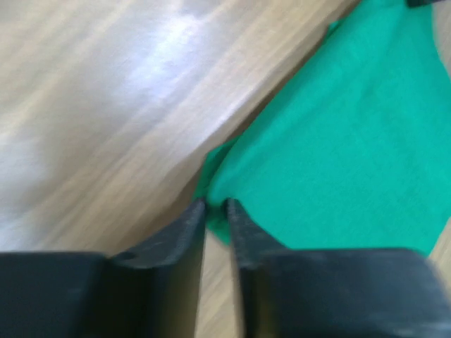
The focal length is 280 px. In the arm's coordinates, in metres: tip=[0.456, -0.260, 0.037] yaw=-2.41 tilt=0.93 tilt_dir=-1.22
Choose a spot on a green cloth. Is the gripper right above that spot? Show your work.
Green cloth: pixel (342, 165)
Where the gripper would land: (216, 202)
Gap right in the picture ≈ 0.096 m
Gap up in the picture ≈ 0.019 m
Picture right, in the arm's axes = (cos(yaw), sin(yaw)) = (cos(-2.41), sin(-2.41)) = (-0.744, -0.668)
Picture up, in the arm's axes = (-sin(yaw), cos(yaw)) = (0.668, -0.744)
Move = gap right * picture right + gap up * picture up = 0.096 * (-0.744, -0.668) + 0.019 * (0.668, -0.744) = (-0.059, -0.078) m
Goal = tip + move = (0.456, -0.260) + (-0.059, -0.078) = (0.397, -0.338) m
Length of the move = sqrt((-0.059)^2 + (-0.078)^2) = 0.098 m
Lined up (within 0.02 m)? 0.098 >= 0.02, so no
